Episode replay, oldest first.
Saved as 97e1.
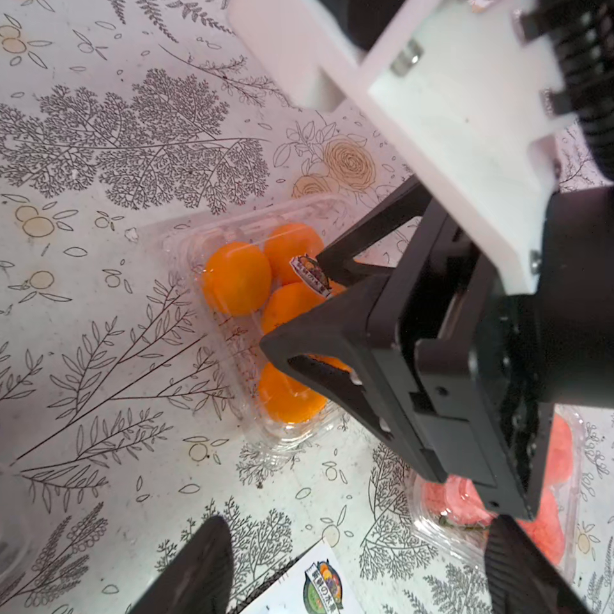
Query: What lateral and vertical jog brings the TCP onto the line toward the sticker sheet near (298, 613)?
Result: left: 2.8 cm, down: 10.7 cm
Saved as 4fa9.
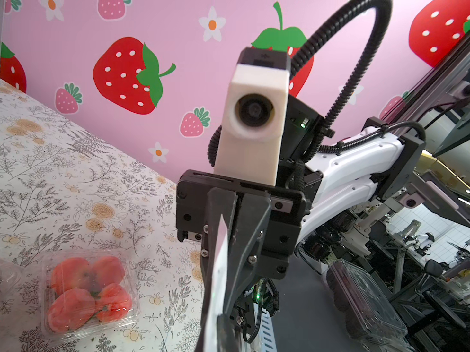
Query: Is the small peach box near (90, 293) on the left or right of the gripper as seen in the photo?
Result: left
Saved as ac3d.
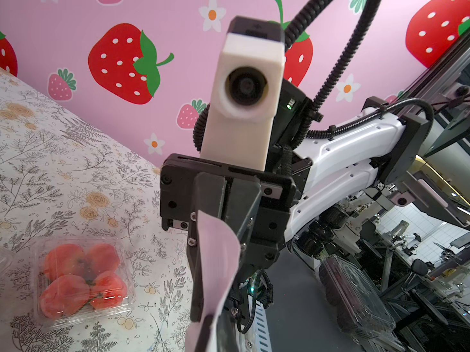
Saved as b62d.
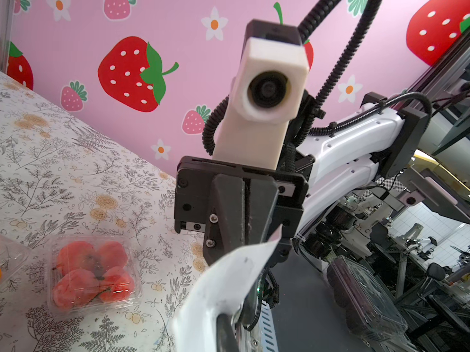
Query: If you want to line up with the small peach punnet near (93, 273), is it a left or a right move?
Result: left
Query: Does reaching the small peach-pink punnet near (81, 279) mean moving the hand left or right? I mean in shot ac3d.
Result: left
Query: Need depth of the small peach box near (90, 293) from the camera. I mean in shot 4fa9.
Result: 24.4 cm
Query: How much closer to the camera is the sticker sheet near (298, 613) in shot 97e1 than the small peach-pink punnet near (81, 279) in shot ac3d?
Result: 5.7 cm
